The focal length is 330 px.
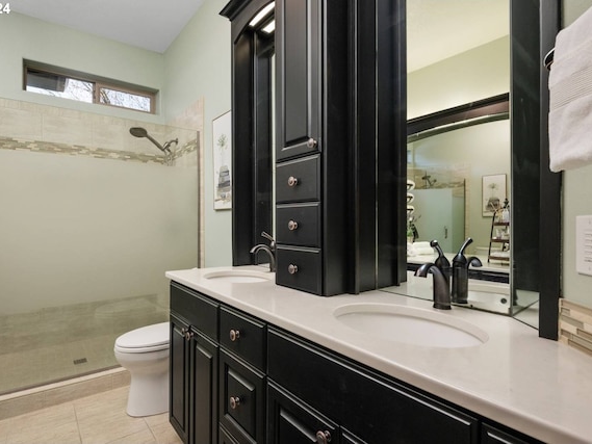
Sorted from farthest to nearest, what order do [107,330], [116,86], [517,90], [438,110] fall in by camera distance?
[116,86] > [107,330] > [438,110] > [517,90]

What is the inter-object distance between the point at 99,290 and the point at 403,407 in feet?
8.62

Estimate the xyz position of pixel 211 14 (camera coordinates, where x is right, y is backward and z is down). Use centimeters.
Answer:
(-66, -257, -164)

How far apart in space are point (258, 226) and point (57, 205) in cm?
156

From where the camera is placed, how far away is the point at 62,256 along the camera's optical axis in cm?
245

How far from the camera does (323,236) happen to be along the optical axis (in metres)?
1.23

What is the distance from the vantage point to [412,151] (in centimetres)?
131

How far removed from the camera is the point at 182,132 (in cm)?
288

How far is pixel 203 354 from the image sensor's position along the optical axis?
55.4 inches

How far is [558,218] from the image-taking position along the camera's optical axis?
0.73 m

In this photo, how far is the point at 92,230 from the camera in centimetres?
253

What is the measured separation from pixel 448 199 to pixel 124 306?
2.57 m

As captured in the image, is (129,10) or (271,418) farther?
(129,10)

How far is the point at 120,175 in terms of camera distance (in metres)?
2.65

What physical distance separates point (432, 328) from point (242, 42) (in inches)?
78.3

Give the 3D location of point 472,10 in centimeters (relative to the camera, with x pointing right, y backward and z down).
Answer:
(59, -109, -71)

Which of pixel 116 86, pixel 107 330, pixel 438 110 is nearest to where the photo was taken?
pixel 438 110

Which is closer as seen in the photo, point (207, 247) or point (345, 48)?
point (345, 48)

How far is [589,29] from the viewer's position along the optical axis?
1.80 feet

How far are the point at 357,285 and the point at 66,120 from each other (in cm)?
258

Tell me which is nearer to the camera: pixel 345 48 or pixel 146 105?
pixel 345 48

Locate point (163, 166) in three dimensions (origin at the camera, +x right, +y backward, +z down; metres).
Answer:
(-1.15, -2.84, -0.48)

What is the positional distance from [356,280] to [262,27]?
66.0 inches
